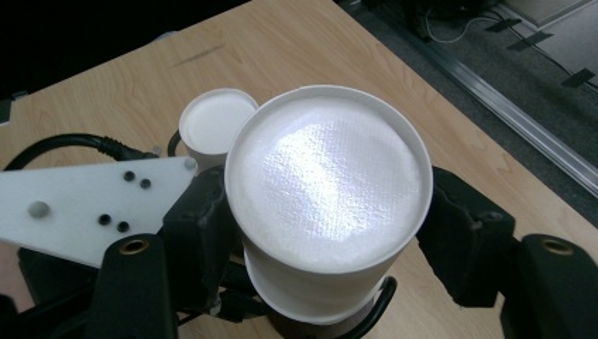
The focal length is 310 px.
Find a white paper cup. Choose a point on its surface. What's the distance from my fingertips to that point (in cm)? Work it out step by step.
Where the fingertips would meet: pixel (322, 187), depth ≈ 11.2 cm
White paper cup: pixel (329, 168), depth ≈ 8.5 cm
Ahead = object depth - fingertip depth = 8.5 - 11.2 = -2.7 cm
Right of the fingertips ≈ 0.0 cm
Down from the fingertips ≈ -0.7 cm
Straight-line distance = √(ahead² + right² + down²) = √((-2.7)² + 0.0² + (-0.7)²) = 2.8 cm
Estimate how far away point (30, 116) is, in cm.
42.6
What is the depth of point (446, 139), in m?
0.375
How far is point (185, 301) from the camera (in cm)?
7.2
